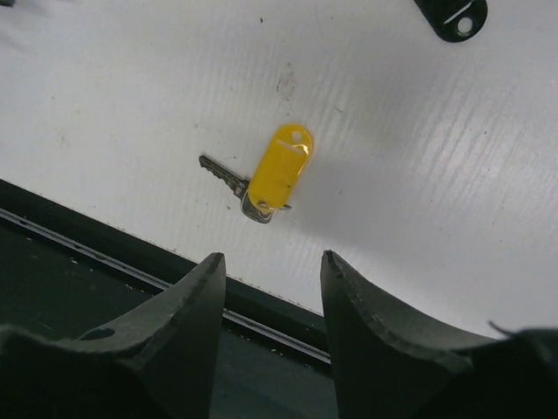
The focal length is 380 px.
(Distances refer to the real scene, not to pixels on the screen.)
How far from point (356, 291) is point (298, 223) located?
0.108 m

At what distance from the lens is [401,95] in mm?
178

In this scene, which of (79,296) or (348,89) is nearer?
(348,89)

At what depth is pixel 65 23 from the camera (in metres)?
0.213

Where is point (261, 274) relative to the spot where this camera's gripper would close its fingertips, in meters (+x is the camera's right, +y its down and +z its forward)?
(-0.007, 0.019, 0.070)

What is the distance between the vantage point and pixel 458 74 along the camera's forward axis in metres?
0.170

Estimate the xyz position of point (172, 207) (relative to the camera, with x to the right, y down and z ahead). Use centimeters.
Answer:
(-6.4, -0.1, 22.4)

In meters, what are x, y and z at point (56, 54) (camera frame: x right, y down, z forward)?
(-0.132, -0.091, 0.220)

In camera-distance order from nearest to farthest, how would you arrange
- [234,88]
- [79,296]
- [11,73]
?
1. [234,88]
2. [11,73]
3. [79,296]

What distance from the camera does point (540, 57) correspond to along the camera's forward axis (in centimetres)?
16.1

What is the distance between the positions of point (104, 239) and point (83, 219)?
0.062 feet

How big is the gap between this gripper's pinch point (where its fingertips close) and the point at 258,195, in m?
0.060

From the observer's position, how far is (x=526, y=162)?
0.171 metres

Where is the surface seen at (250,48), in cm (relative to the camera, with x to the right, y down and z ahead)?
(-1.4, -8.1, 19.0)

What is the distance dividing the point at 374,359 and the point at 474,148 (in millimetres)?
141

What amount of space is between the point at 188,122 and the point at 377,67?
4.06 inches

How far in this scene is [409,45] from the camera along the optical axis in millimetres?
172

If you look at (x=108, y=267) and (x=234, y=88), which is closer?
(x=234, y=88)

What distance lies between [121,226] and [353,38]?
17.3 cm

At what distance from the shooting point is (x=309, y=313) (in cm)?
22.0

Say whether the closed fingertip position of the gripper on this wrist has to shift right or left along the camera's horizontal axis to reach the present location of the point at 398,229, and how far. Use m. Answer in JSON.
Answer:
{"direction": "right", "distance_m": 0.064}

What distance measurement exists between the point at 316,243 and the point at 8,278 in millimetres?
235

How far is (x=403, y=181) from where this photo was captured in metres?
0.187

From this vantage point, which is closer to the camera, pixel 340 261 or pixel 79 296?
pixel 340 261

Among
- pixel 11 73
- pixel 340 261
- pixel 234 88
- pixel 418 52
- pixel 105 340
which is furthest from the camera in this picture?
pixel 11 73

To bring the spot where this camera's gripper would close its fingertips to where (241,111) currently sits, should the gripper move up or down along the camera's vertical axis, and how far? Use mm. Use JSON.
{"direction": "up", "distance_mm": 71}

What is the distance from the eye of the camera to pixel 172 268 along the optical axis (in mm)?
239
